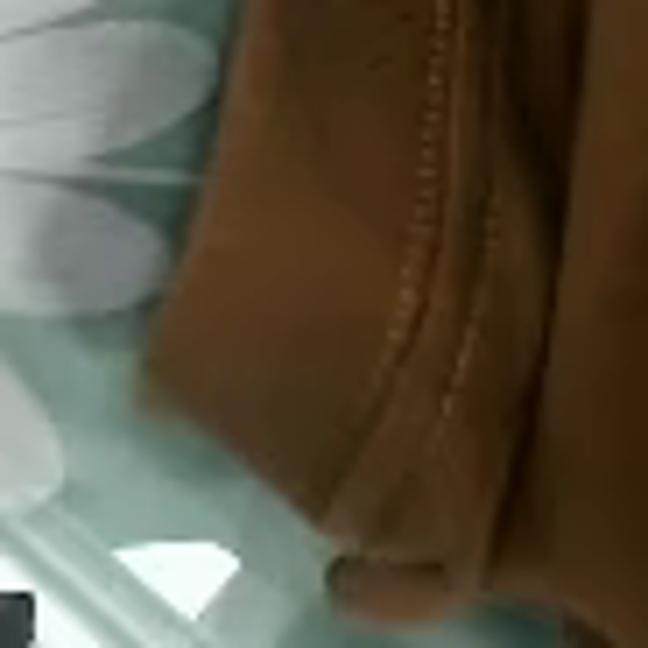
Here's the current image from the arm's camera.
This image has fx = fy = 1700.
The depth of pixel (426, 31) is 177 millimeters.
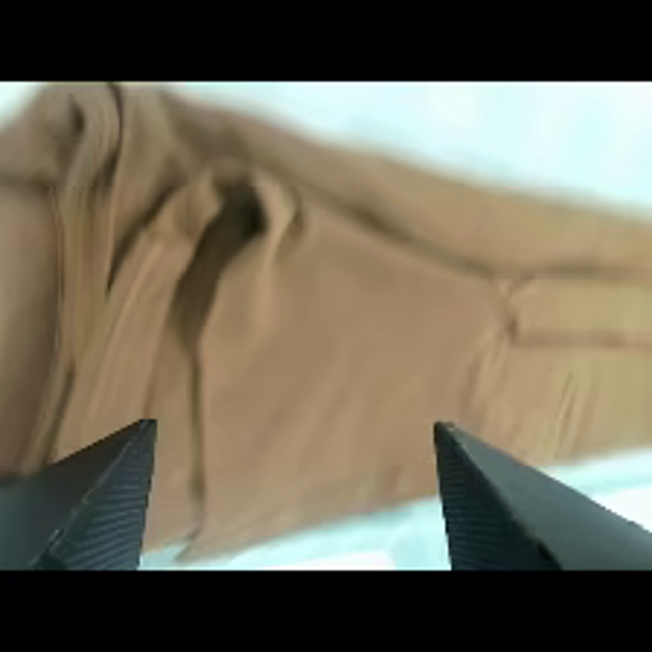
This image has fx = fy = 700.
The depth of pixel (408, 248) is 354 millimeters.
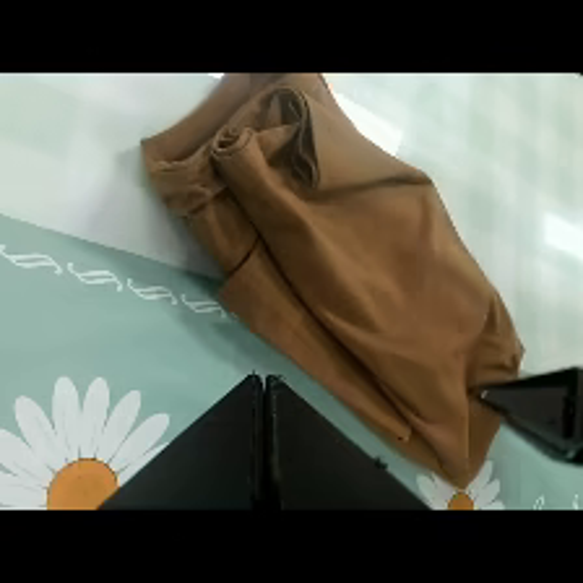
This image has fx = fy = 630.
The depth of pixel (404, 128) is 517 millimeters.
